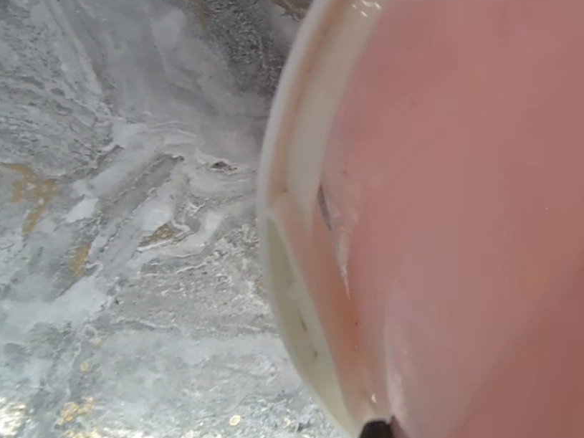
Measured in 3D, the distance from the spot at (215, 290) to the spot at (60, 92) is 3.4 inches.
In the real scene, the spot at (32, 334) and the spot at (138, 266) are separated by 1.5 inches, point to point.
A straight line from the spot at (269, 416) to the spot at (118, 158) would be 4.5 inches long.
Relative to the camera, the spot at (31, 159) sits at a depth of 7.9 inches.
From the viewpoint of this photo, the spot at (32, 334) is 8.1 inches away.
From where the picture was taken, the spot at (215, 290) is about 8.4 inches away.
